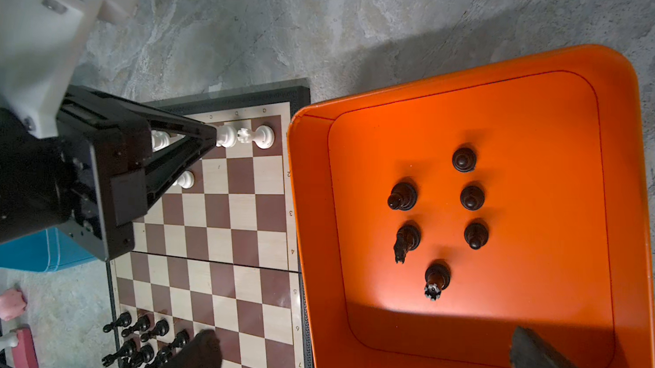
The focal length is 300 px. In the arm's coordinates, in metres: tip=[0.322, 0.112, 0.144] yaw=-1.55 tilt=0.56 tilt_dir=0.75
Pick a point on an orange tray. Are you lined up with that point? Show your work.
Orange tray: at (624, 190)
Spot straight below the gripper: (431, 239)
Offset right in the picture ~ 0.099 m
Offset up in the picture ~ 0.041 m
Picture right, in the arm's axes = (cos(yaw), sin(yaw)) = (cos(-1.55), sin(-1.55)) = (0.021, -1.000)
Picture up, in the arm's axes = (-sin(yaw), cos(yaw)) = (1.000, 0.021)
Move = offset right * picture right + offset up * picture up = 0.099 * (0.021, -1.000) + 0.041 * (1.000, 0.021) = (0.043, -0.098) m
Target = tip + move = (0.322, 0.112) + (0.043, -0.098) = (0.365, 0.014) m
Length of the move = sqrt(0.043**2 + (-0.098)**2) = 0.107 m
Lined up (within 0.02 m)? 0.107 >= 0.02, so no
